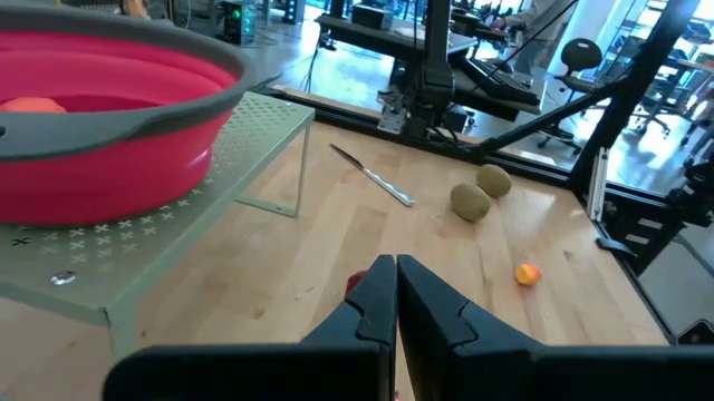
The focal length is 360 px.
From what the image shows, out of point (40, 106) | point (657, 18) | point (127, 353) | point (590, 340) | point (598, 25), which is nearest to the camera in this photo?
point (127, 353)

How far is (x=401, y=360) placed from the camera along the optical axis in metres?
0.347

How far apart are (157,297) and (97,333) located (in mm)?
55

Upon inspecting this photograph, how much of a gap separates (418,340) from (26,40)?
1.082 feet

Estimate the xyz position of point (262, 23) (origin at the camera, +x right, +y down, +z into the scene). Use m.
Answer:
(-1.496, -2.779, 5.528)

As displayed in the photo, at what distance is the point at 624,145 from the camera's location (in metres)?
3.645

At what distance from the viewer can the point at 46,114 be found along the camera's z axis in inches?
5.21

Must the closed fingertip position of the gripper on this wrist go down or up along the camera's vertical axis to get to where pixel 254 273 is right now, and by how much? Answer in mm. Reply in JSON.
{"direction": "down", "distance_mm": 59}

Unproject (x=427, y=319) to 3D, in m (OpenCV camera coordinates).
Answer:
(0.013, 0.023, 0.070)

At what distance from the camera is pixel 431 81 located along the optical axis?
0.724 m

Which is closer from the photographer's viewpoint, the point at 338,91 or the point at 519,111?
the point at 519,111

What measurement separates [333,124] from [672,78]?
5.036m

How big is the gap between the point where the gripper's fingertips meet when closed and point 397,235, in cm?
40.8

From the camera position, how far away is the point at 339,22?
1.206 metres

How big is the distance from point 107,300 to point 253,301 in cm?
21.4

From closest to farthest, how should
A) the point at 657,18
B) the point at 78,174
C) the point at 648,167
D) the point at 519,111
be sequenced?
1. the point at 78,174
2. the point at 657,18
3. the point at 519,111
4. the point at 648,167

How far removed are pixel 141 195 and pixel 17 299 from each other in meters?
0.069

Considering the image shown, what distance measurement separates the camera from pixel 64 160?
155mm

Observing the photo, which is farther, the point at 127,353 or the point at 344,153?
the point at 344,153

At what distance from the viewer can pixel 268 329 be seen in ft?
1.146

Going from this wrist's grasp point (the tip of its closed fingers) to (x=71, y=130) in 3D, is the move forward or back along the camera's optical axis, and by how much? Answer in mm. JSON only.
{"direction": "forward", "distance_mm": 20}

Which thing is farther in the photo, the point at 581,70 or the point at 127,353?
the point at 581,70

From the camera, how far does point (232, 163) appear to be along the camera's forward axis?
0.288 metres

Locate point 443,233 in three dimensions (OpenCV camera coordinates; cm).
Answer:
(12.6, 4.4, 54.3)

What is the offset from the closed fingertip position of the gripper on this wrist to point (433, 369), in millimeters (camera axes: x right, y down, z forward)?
(4, 12, -41)

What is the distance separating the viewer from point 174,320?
337 millimetres

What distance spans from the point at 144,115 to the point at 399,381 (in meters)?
0.298
